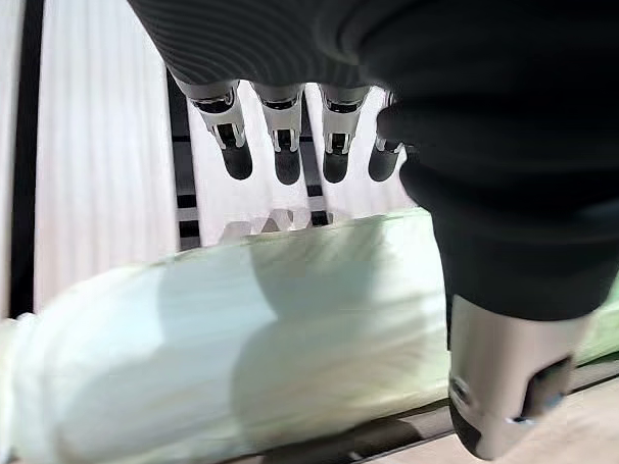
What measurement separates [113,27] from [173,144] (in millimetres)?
79

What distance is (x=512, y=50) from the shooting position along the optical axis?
41mm

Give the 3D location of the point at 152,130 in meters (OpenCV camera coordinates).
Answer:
(-0.088, -0.057, 0.185)

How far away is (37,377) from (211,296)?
0.183ft

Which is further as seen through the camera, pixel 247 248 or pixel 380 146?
pixel 380 146

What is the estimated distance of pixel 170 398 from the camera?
67mm

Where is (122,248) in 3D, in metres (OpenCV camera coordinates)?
(-0.095, 0.009, 0.164)

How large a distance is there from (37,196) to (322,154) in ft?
0.499

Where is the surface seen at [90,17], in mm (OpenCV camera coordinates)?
(-126, -123, 191)

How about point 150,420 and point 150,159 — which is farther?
point 150,159

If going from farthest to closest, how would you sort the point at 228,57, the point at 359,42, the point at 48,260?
the point at 48,260 > the point at 228,57 > the point at 359,42

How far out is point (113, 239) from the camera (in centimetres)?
16.4

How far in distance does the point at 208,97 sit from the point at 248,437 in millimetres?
114

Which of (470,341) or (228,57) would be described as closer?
(470,341)

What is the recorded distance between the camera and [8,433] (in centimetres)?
8.9

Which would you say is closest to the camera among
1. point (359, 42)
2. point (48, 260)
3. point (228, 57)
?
point (359, 42)

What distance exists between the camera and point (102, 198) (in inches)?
6.64

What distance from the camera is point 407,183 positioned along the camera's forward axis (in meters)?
0.063

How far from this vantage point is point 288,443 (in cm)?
8.8

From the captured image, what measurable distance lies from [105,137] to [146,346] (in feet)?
0.513

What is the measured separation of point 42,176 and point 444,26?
0.195 meters

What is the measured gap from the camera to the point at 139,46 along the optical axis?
0.639 ft

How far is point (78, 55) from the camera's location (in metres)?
0.184
